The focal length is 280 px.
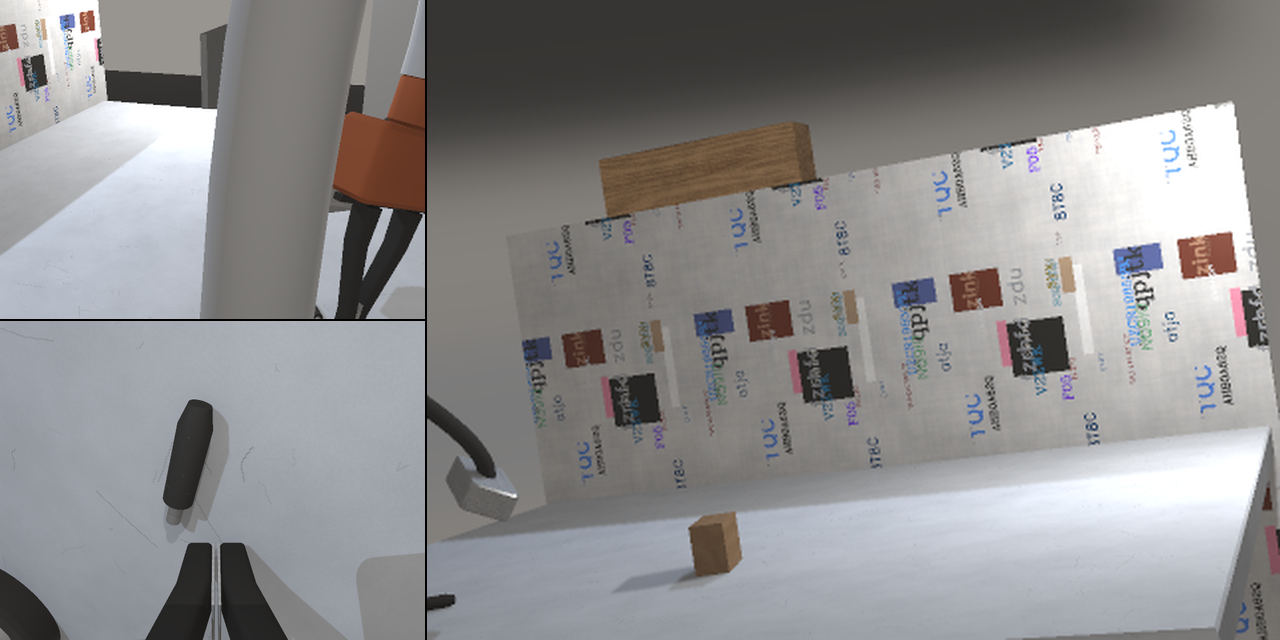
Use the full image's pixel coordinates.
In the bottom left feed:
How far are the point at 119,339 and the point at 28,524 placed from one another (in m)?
0.117

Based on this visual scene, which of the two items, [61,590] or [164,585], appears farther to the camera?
[61,590]

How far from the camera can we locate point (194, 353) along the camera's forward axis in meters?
0.080

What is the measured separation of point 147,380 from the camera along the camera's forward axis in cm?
8.9

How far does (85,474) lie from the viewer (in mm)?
119

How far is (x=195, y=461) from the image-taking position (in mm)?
86

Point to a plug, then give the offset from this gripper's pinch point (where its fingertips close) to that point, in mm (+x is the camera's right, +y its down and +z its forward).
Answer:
(187, 458), offset (-9, -36, -21)

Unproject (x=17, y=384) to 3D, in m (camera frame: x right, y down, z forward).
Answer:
(-0.075, -0.037, 0.109)

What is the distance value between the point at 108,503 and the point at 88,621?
0.347 feet

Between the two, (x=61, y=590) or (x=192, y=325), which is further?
(x=61, y=590)

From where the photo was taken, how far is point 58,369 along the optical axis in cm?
9.9

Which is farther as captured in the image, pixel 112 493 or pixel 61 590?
pixel 61 590

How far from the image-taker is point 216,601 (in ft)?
0.420

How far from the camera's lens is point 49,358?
0.098 m

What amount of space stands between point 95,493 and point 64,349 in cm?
5.6

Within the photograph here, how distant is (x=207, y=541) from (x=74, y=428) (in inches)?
2.65

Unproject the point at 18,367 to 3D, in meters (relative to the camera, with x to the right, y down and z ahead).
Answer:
(-0.071, -0.041, 0.105)

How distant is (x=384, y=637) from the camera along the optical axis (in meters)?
0.104
